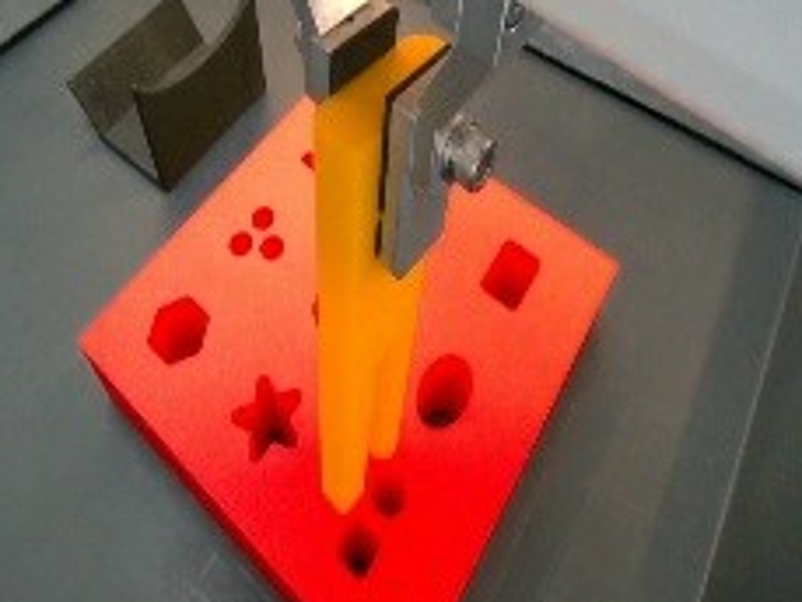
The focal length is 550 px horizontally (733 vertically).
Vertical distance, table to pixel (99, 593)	0.0 cm
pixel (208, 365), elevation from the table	4.9 cm
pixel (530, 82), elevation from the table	0.0 cm
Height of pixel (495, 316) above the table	4.9 cm
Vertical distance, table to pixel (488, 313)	4.9 cm
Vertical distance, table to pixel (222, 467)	4.9 cm
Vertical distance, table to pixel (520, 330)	4.9 cm
